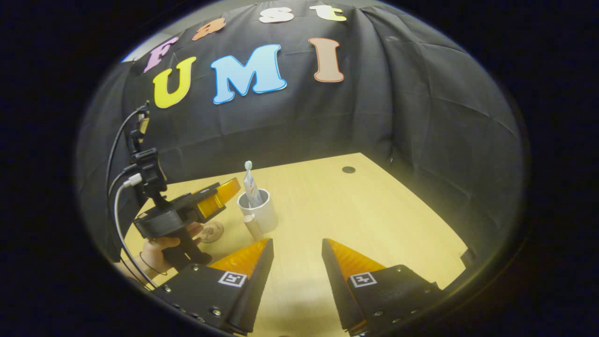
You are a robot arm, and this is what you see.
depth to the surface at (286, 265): 245 mm
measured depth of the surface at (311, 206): 401 mm
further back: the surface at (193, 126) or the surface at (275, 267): the surface at (193, 126)
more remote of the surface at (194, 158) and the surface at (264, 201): the surface at (194, 158)
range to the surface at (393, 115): 595 mm
